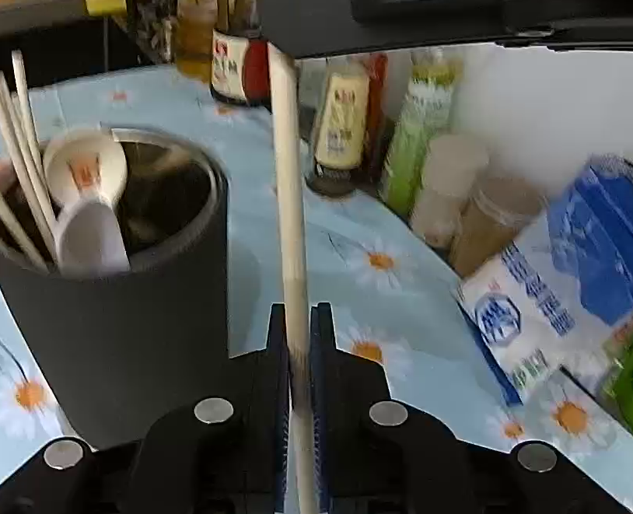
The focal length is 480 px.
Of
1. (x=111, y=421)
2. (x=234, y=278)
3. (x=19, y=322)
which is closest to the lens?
(x=19, y=322)

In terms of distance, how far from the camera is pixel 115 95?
1.944ft

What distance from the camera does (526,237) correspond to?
1.081 feet

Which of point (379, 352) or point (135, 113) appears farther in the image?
point (135, 113)

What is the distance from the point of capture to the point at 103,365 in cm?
17.5

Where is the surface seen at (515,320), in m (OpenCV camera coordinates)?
(0.145, 0.049, 0.328)

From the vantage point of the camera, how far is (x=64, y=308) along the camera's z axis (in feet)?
0.491

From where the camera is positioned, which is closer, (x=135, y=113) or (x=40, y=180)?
(x=40, y=180)

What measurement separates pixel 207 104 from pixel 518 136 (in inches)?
15.44

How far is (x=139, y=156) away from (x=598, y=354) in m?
0.334

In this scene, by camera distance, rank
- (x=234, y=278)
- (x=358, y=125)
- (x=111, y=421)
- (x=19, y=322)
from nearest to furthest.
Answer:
(x=19, y=322), (x=111, y=421), (x=234, y=278), (x=358, y=125)

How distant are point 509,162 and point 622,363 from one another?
7.85 inches

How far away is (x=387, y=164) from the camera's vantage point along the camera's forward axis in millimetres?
445

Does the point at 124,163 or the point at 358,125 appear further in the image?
the point at 358,125

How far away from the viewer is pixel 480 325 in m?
0.343

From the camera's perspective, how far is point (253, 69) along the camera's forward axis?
0.555 m

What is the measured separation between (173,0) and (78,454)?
2.926ft

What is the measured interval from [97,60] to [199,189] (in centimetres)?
96.9

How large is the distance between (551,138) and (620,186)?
0.081m

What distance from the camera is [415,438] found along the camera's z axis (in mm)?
75

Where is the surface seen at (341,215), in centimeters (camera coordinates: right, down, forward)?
(2.4, -3.9, 44.9)

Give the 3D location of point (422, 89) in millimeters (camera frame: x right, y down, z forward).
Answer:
(91, -140, 382)

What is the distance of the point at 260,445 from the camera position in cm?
7.8
